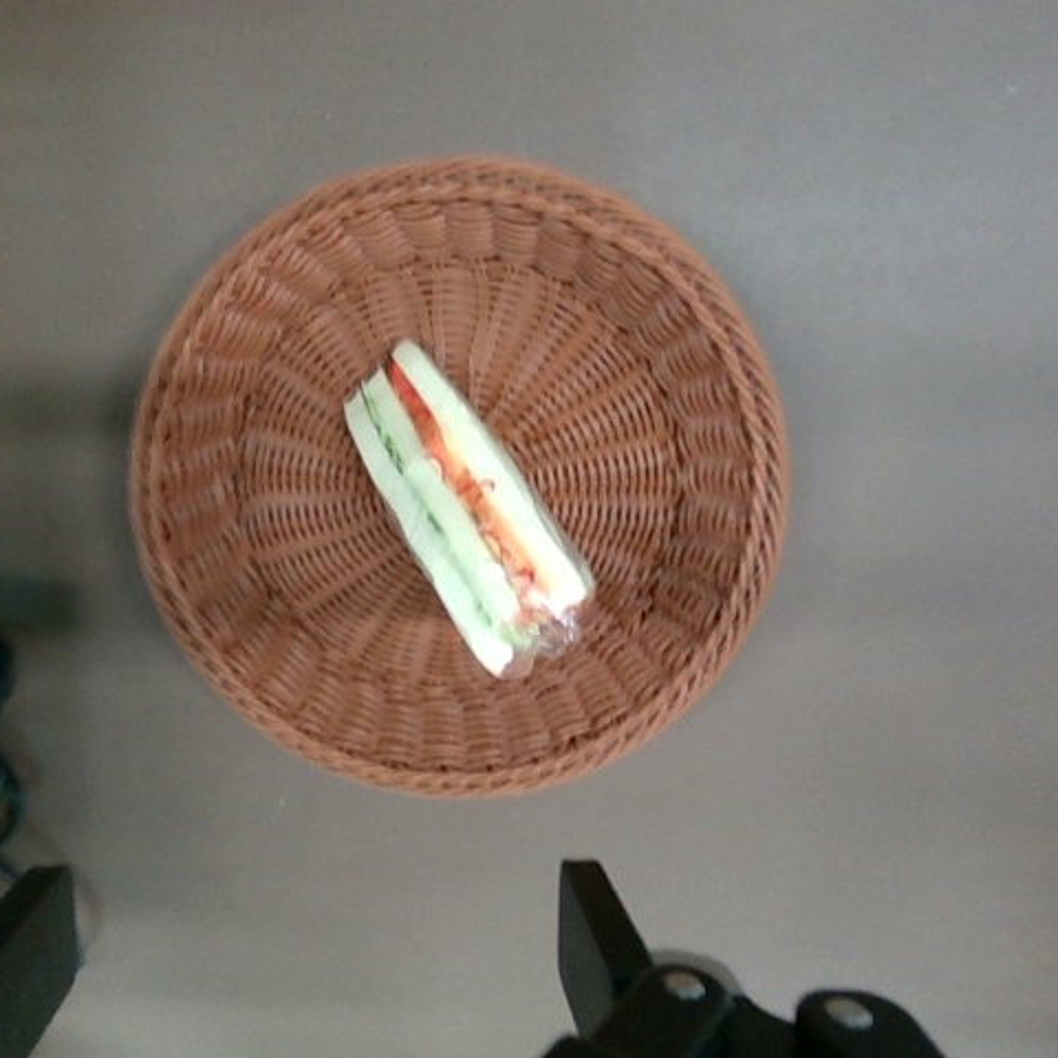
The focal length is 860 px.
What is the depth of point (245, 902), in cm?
51.8
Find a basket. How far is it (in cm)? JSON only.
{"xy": [232, 596], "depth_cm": 42.6}
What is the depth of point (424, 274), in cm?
39.4
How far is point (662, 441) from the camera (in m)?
0.413
